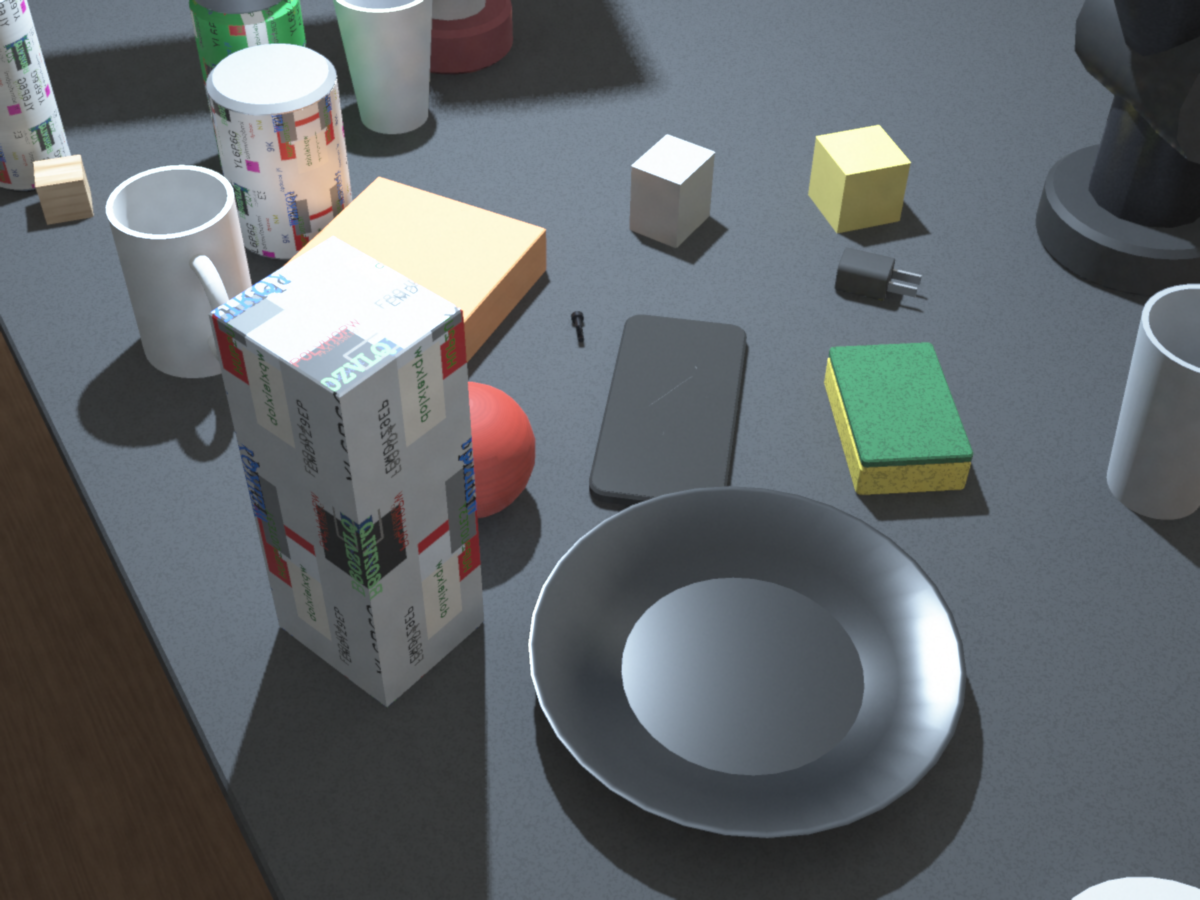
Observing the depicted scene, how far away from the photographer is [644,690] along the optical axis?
66.9cm

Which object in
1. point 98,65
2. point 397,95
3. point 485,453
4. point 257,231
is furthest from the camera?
point 98,65

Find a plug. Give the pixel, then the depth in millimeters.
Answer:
(872, 275), 865 millimeters

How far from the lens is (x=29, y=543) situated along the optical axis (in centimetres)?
161.9

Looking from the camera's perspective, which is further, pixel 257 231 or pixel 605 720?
pixel 257 231

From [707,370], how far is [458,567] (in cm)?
22.6

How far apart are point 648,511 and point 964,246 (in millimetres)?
323

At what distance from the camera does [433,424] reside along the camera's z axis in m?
0.585

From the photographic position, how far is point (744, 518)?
0.727 m

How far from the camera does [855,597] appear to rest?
0.703m

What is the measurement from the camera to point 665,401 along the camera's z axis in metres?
0.800

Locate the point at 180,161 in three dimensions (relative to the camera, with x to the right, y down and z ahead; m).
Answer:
(-0.279, -0.192, 0.971)

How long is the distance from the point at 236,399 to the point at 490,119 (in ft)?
1.570

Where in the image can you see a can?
[280,145]

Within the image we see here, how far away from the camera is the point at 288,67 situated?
2.779 ft

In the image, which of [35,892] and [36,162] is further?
[35,892]

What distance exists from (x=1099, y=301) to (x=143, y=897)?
0.973 m

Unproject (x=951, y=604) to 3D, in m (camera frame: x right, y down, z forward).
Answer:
(0.171, 0.075, 0.712)

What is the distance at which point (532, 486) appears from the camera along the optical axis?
765 mm
